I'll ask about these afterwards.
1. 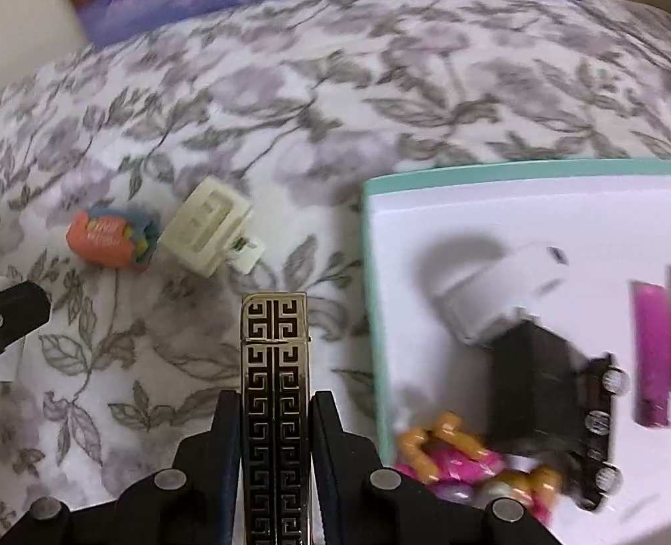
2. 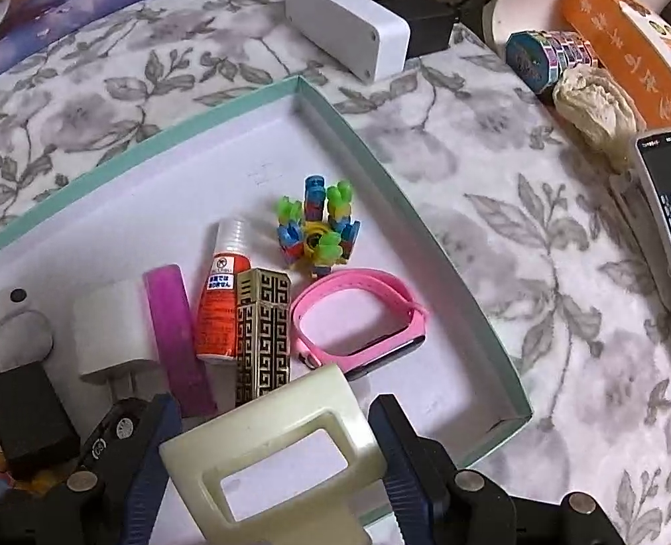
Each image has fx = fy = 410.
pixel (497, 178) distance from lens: 242 mm
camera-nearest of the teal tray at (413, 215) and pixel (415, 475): pixel (415, 475)
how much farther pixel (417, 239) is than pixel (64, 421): 54 mm
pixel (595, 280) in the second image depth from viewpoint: 217 mm
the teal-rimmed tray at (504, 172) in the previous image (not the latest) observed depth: 210 mm
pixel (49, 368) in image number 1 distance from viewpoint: 222 mm
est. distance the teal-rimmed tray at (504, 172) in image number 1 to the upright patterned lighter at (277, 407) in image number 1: 177 mm
